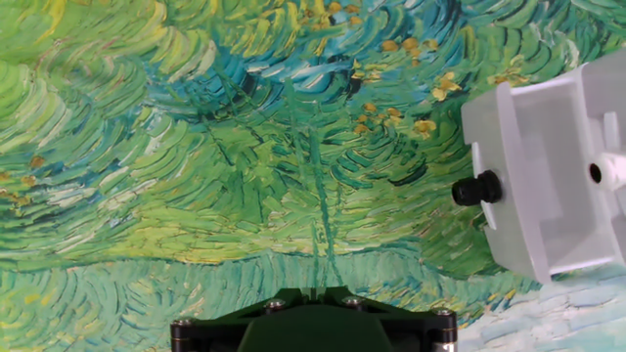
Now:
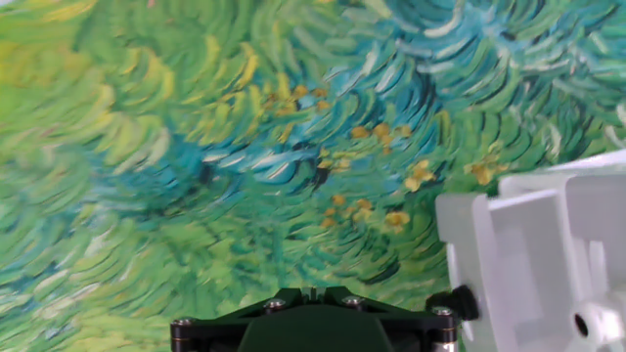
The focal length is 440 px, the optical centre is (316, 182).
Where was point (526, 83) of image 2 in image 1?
[546, 2]
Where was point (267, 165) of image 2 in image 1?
[304, 76]
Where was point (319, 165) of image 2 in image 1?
[352, 76]
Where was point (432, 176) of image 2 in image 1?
[458, 87]
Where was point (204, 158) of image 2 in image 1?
[248, 69]
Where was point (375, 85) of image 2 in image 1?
[404, 2]
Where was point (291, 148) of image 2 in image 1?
[326, 60]
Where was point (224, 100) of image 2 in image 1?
[264, 16]
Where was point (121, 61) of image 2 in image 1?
out of view
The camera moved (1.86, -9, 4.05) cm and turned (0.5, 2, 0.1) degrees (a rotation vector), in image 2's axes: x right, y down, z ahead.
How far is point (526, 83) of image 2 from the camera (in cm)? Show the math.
Match in image 1: (546, 2)
Lens distortion: small
With the camera's turn undone = (546, 2) rotated by (-0.5, -2, -0.1) degrees = (526, 9)
Parallax in y = 9 − 83 = -74 px
Pixels from centre = 9 − 182 = -173 px
Depth = (focal length × move down − pixels from centre × move ahead) / parallax = (440 × (-9) − (-173) × 4.05) / (-74) = (-3960 − (-700.65)) / (-74) = -3259.35 / (-74) = 44.0 cm
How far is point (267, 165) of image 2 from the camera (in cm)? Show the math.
Match in image 1: (304, 76)
Lens distortion: small
With the camera's turn undone = (304, 76) rotated by (-0.5, -2, -0.1) degrees = (288, 80)
Parallax in y = 80 − 165 = -85 px
Pixels from centre = 80 − 182 = -102 px
Depth = (focal length × move down − pixels from centre × move ahead) / parallax = (440 × (-9) − (-102) × 4.05) / (-85) = (-3960 − (-413.1)) / (-85) = -3546.9 / (-85) = 41.7 cm
